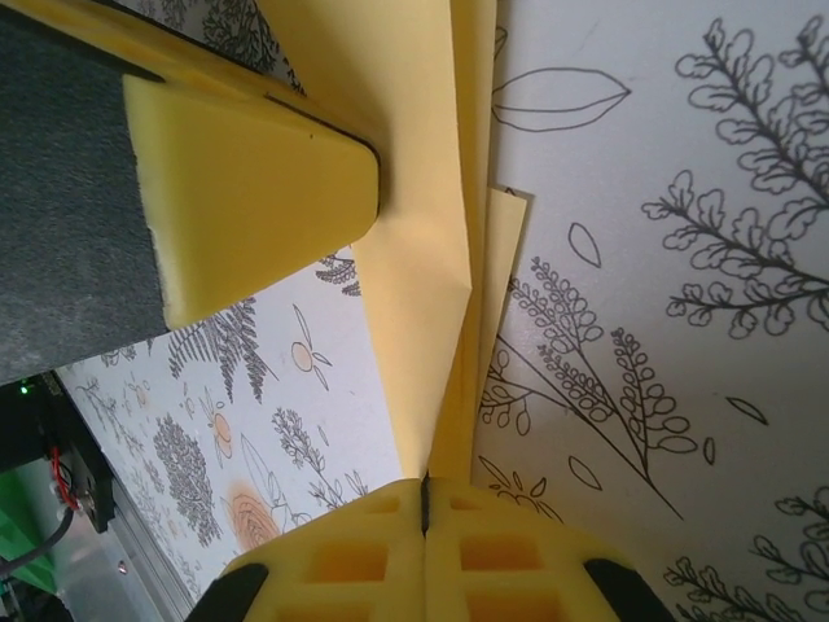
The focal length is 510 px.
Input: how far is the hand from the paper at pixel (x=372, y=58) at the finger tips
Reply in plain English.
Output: About 78 millimeters straight-line.
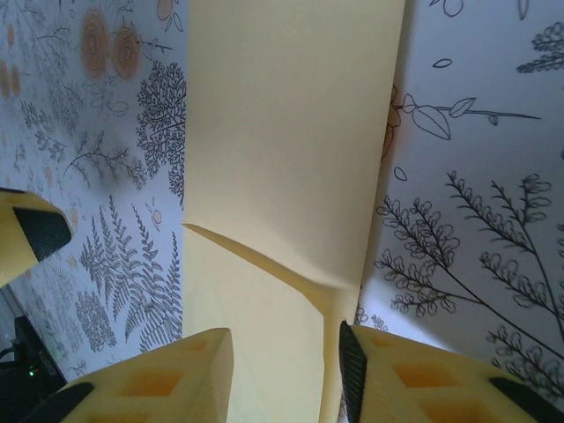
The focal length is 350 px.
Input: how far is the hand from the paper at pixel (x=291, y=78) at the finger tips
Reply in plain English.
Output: About 84 millimeters straight-line.
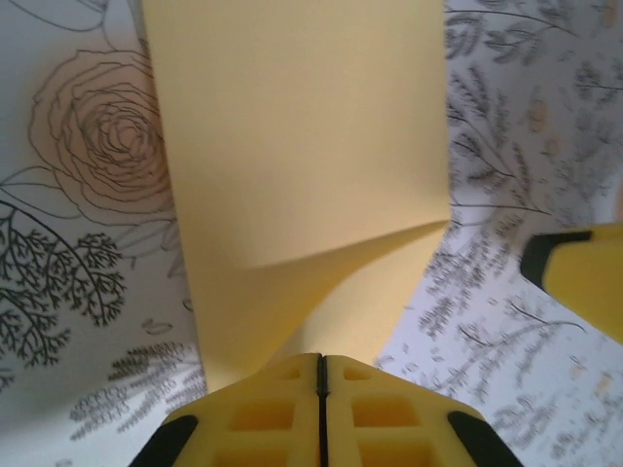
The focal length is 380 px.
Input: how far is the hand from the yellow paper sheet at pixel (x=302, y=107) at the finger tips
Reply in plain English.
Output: About 73 millimeters straight-line.
